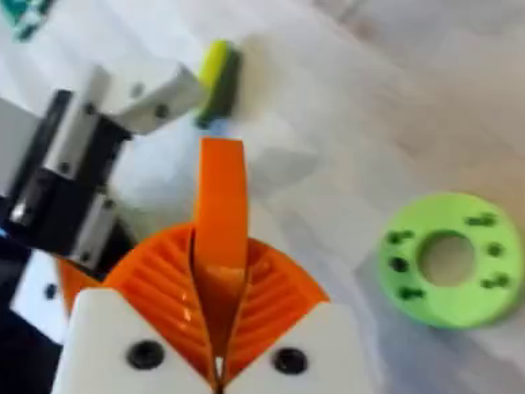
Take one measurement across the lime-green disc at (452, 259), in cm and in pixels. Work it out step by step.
Physical size ≈ 8.8 cm
Opposite edges: (452, 194), (452, 328)
Size in the image = 328 - 194 = 134 px
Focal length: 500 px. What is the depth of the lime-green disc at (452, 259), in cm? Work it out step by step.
Depth = focal length × physical size / size in the image = 500 × 8.8 / 134 = 32.8 cm
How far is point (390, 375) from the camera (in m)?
0.34
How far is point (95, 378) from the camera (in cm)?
13.3
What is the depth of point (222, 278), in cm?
17.7
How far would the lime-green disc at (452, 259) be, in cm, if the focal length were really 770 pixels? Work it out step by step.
Depth = focal length × physical size / size in the image = 770 × 8.8 / 134 = 50.6 cm
